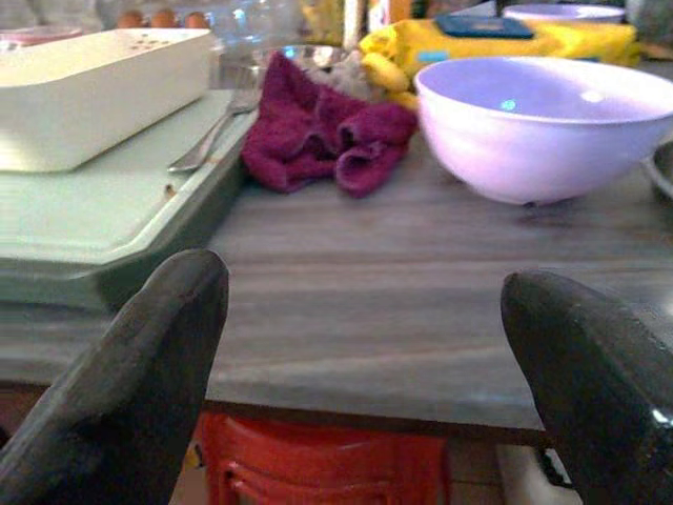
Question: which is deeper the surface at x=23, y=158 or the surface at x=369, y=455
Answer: The surface at x=369, y=455.

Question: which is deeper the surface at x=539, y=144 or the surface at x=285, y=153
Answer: The surface at x=285, y=153.

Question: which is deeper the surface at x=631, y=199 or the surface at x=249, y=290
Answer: The surface at x=631, y=199.

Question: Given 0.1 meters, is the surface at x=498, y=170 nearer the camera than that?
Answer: No.

